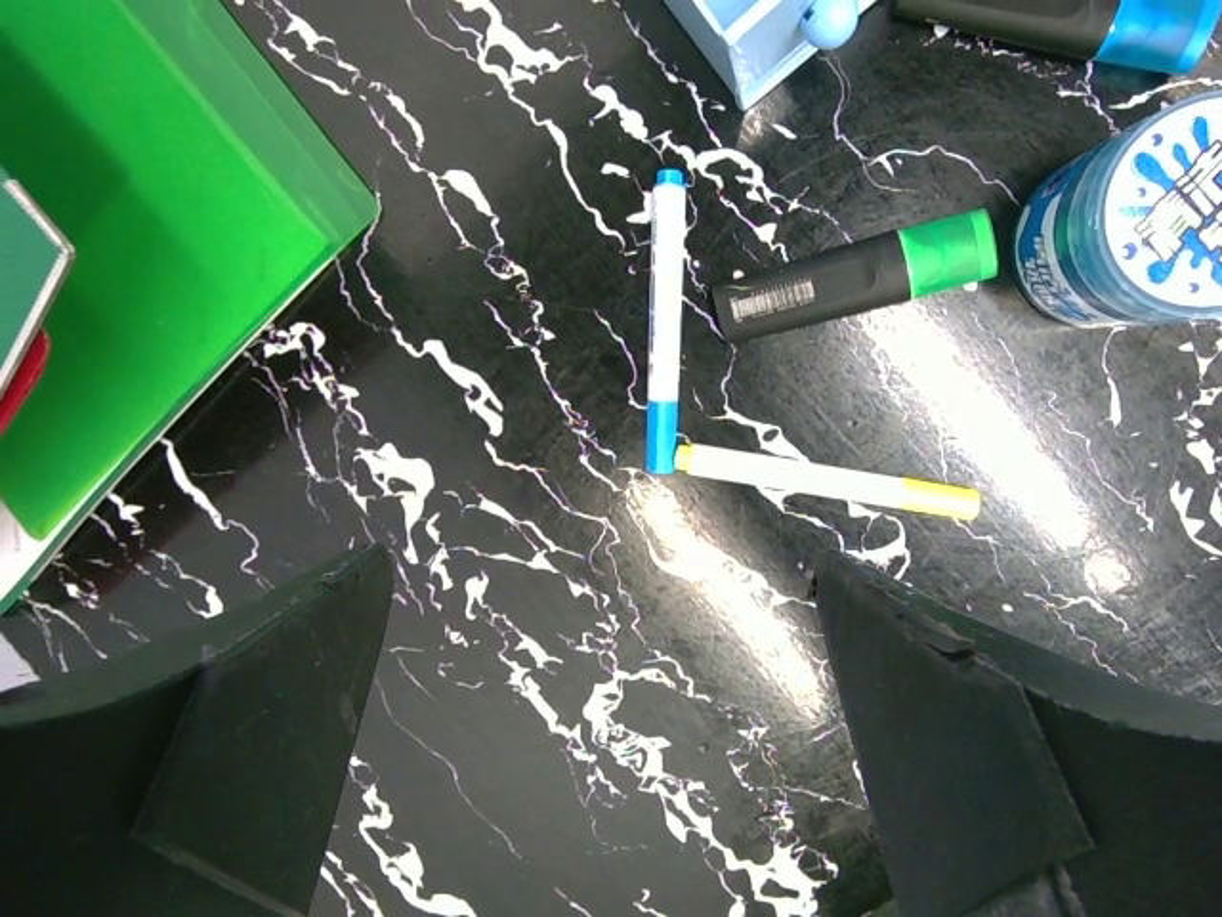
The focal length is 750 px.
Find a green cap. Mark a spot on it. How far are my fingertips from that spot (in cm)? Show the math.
Where the fingertips would meet: pixel (604, 562), depth ≈ 14.9 cm
Green cap: pixel (948, 253), depth ≈ 27.6 cm
Forward = object depth - fingertip depth = 27.6 - 14.9 = 12.7 cm
Right of the fingertips ≈ 12.7 cm
Down from the fingertips ≈ -9.9 cm
Distance = √(forward² + right² + down²) = √(12.7² + 12.7² + (-9.9)²) = 20.5 cm
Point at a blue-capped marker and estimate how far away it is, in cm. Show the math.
Position in the image: (669, 209)
Edge pixels: (663, 473), (670, 169)
Span in pixels = √((670 - 663)² + (473 - 169)²) = 304 px
Actual span ≈ 12.2 cm
Distance = focal length × actual span / span in pixels = 750 × 12.2 / 304 = 30.1 cm
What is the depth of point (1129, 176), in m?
0.216
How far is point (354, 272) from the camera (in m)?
0.333
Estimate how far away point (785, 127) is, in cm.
29.5
